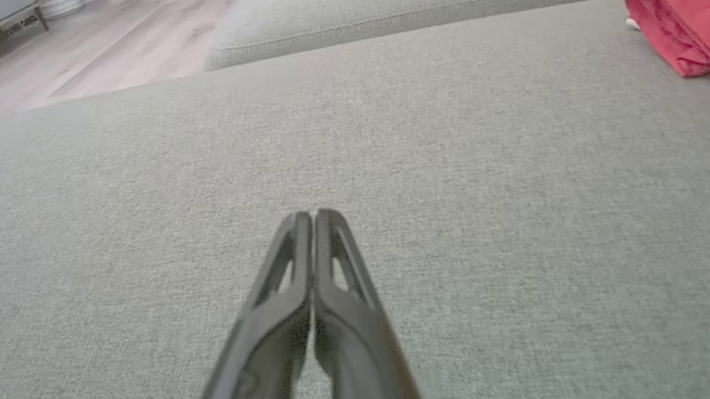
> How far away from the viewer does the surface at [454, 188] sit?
about 24.6 cm
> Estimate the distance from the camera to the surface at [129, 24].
about 249.4 cm
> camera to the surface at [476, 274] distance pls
about 20.7 cm
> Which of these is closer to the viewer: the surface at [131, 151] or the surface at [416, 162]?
the surface at [416, 162]
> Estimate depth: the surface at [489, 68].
about 34.2 cm
